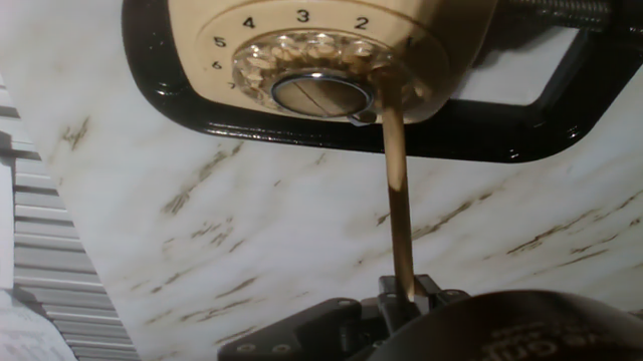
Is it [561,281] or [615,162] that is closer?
[615,162]

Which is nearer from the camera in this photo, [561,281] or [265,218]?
[265,218]

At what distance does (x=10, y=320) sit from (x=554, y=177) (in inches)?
25.84

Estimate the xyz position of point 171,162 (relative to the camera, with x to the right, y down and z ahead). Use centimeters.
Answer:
(-12.3, -1.5, 35.6)

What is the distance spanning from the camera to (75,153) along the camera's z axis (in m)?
0.353

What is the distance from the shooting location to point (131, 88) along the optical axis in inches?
11.97

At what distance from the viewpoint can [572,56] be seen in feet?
0.883

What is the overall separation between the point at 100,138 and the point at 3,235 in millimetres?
196

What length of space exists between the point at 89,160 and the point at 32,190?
0.249ft

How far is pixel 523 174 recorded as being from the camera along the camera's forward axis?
1.167 ft

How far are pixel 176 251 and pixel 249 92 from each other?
287mm

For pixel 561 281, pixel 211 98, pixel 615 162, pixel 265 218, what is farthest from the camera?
pixel 561 281

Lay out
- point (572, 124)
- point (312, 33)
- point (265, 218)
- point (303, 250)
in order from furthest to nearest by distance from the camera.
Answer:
point (303, 250) → point (265, 218) → point (572, 124) → point (312, 33)

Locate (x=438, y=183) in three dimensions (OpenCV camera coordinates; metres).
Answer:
(0.089, 0.001, 0.365)

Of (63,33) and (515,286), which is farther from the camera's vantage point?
(515,286)

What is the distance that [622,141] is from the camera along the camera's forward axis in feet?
1.074

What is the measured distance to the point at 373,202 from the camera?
0.387 metres

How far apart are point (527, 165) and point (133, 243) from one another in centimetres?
36.3

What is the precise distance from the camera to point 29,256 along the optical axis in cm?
47.0

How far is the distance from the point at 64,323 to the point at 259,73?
558 mm

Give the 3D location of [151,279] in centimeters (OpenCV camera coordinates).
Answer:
(-19.2, 10.6, 49.6)

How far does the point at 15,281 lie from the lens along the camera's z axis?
51.3cm

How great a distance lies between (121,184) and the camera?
0.377 m
